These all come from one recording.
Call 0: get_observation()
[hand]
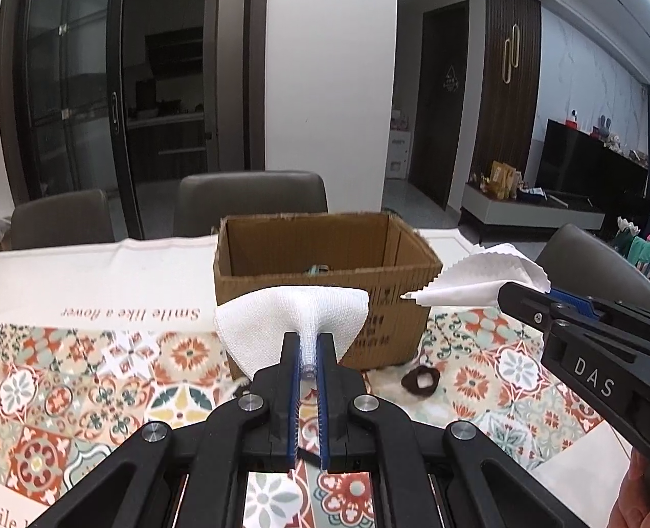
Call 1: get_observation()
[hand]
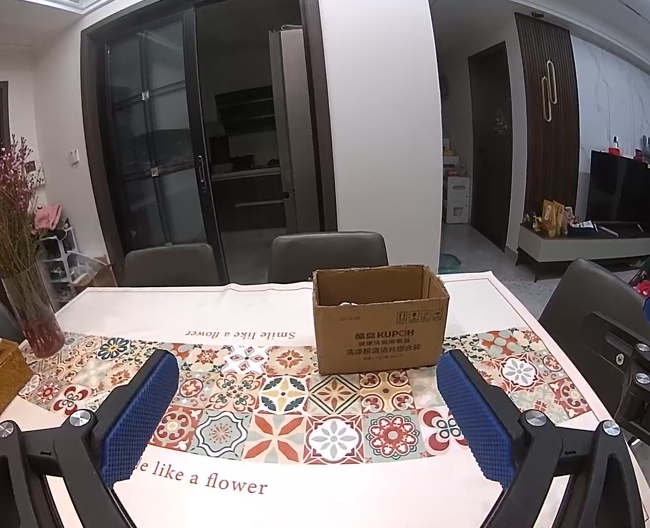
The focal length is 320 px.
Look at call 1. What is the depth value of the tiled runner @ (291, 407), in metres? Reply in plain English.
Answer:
The tiled runner @ (291, 407) sits about 0.496 meters away.
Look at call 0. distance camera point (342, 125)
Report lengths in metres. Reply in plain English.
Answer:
Its depth is about 1.360 meters.
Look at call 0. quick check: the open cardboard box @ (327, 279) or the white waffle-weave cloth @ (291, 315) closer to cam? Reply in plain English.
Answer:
The white waffle-weave cloth is closest.
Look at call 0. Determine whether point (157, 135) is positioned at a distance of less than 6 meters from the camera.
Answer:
yes
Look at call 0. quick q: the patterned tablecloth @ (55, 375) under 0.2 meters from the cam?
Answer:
no
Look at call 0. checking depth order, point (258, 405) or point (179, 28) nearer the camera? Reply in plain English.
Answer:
Point (258, 405), it seems.
